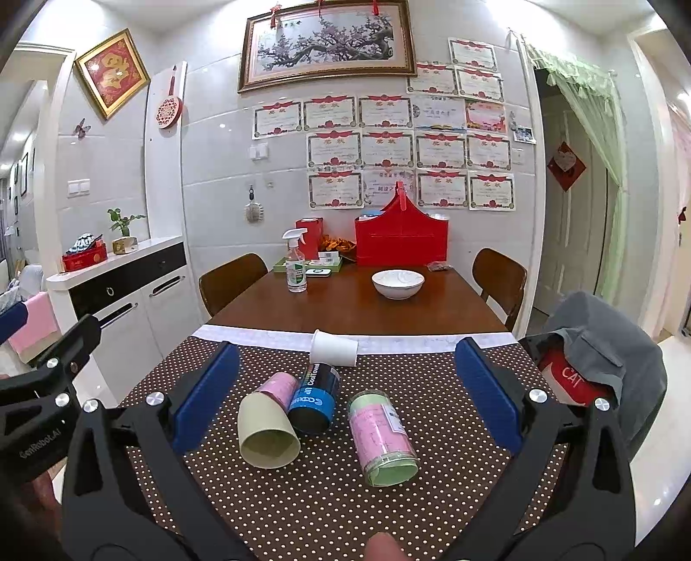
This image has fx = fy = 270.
Behind the blue-and-black cup near (315,403), at a greater camera distance, sits point (484,82), by 70 cm.
Measured from the camera, the pink cup near (281,388) is 37 cm away.
From the camera's viewpoint, the closer of the wooden table near (345,306) and the red basket near (401,237) is the wooden table.
The red basket near (401,237) and the white cabinet near (128,301) are 136 cm apart.
Measured in 3D, the distance from the pink cup near (281,388) to the spray bottle near (296,263) is 56 cm.
Measured point to point, point (232,117) and the white paper cup near (334,347) are 139 cm apart.
In the real scene, the wooden table near (345,306) and the blue-and-black cup near (315,403) are separated by 46 cm, point to point.
